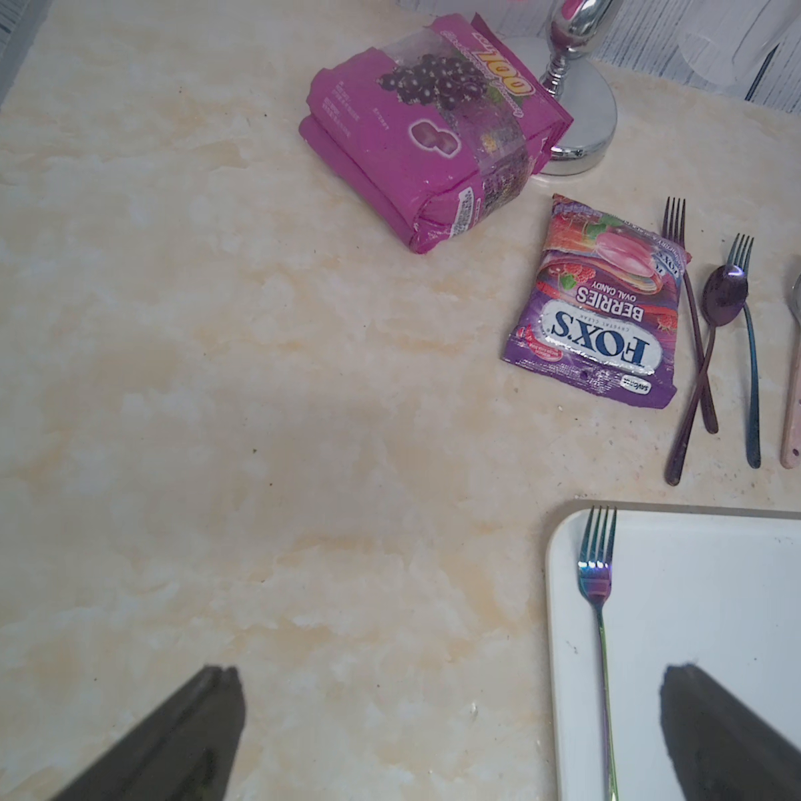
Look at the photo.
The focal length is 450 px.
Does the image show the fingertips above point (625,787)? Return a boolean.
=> True.
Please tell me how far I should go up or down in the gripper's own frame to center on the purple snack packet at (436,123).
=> For the arm to point straight at the purple snack packet at (436,123), its up/down shift in the tool frame is 116 millimetres up.
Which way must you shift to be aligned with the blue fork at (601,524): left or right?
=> To reach the blue fork at (601,524), the hand has to go right.
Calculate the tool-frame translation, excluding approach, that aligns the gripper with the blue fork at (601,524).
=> To line the gripper up with the blue fork at (601,524) in its own frame, it should move 114 millimetres right and 108 millimetres down.
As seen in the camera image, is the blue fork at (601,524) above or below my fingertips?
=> In the camera image, the blue fork at (601,524) is above the fingertips.
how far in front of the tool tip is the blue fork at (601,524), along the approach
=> Projected onto the approach axis, the distance from the fingertips to the blue fork at (601,524) comes to 173 millimetres.
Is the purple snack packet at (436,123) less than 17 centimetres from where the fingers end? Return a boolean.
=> False
